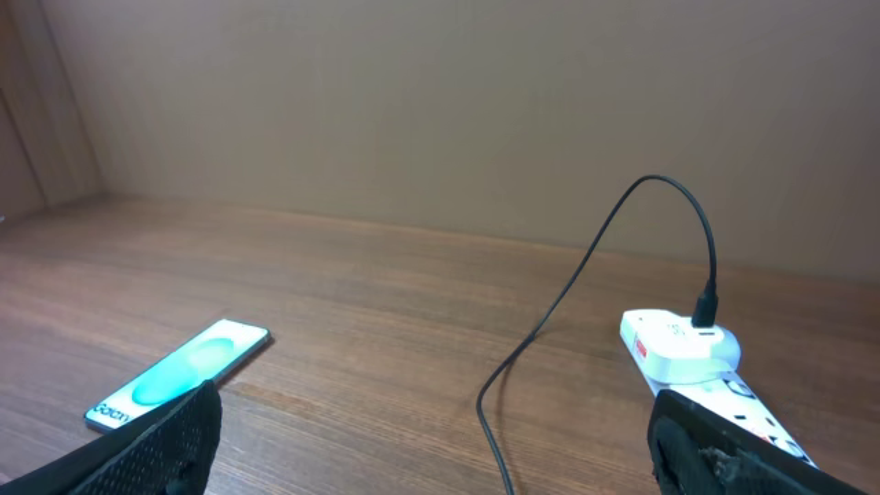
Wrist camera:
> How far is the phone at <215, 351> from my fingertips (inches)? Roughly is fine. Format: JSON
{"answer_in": 15}
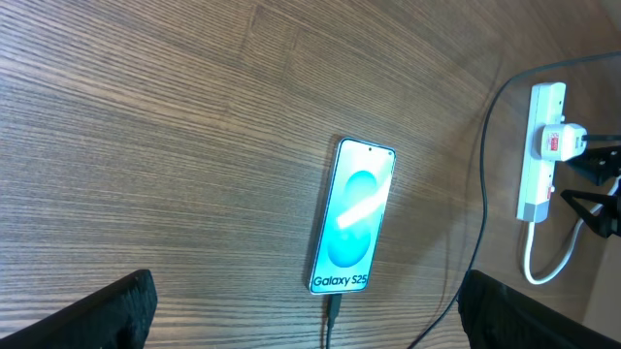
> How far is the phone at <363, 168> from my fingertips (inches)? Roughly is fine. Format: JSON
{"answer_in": 8}
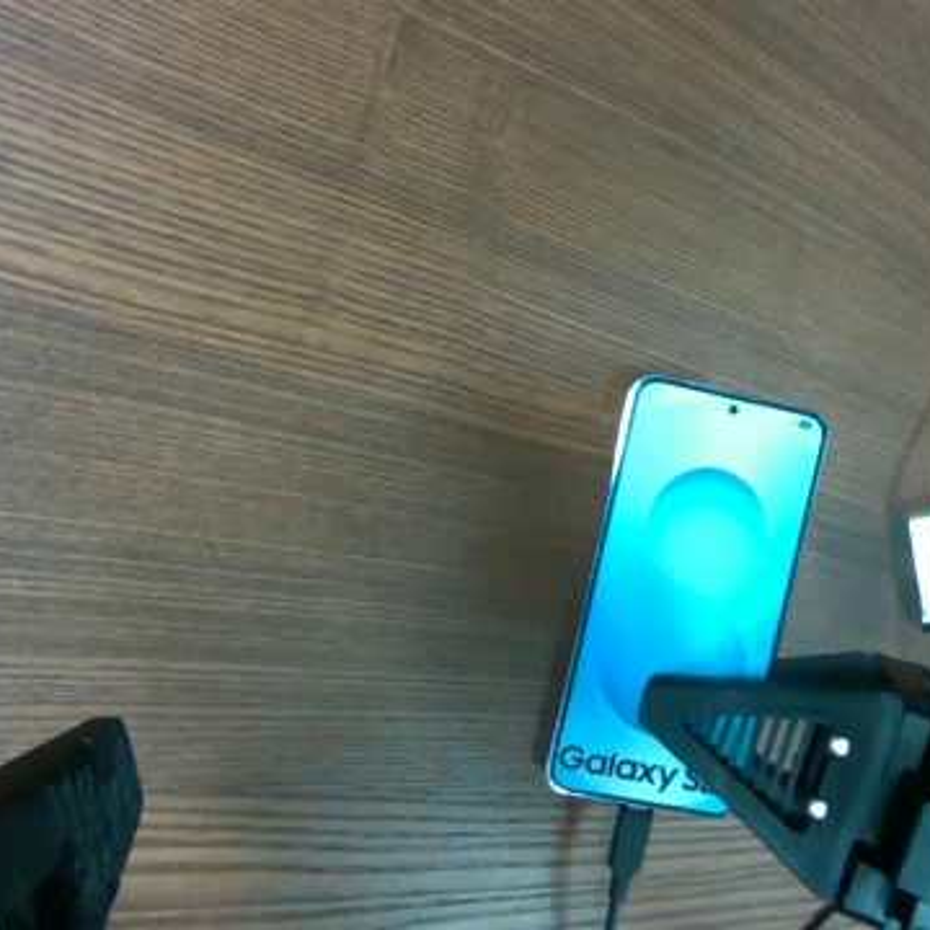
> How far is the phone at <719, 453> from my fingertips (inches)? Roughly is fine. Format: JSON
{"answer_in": 8}
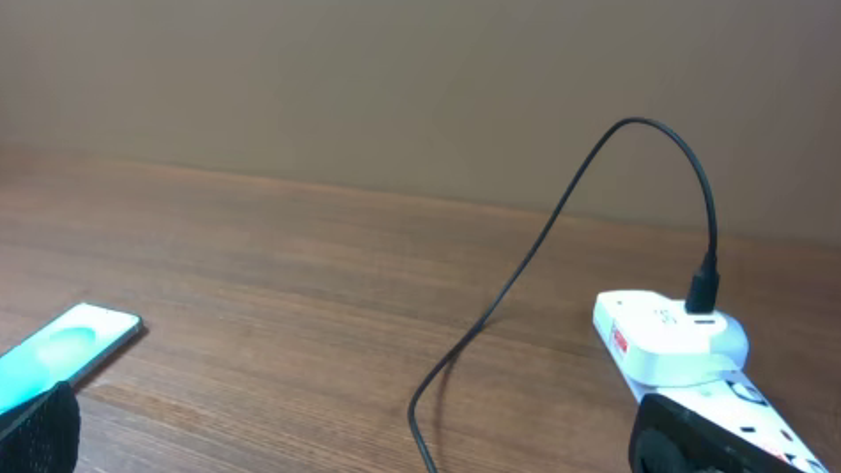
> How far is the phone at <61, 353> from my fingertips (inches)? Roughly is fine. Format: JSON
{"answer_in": 15}
